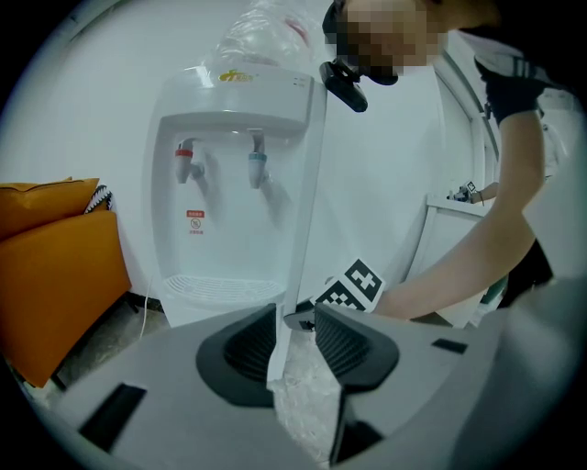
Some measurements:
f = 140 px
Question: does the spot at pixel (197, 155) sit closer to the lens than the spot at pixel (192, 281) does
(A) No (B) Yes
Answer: B

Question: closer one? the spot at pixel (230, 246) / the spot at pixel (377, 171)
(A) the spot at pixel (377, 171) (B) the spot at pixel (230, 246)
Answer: B

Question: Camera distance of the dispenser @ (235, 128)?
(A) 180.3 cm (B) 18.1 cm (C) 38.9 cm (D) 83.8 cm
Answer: B

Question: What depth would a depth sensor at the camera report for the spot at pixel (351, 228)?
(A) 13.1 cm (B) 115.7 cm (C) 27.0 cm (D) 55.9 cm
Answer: D

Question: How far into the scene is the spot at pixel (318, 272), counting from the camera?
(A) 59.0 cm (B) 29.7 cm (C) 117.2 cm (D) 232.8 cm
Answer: A

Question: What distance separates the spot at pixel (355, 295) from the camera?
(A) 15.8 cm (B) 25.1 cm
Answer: A

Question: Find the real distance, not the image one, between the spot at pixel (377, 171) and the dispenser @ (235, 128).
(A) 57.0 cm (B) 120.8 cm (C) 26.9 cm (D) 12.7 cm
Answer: A

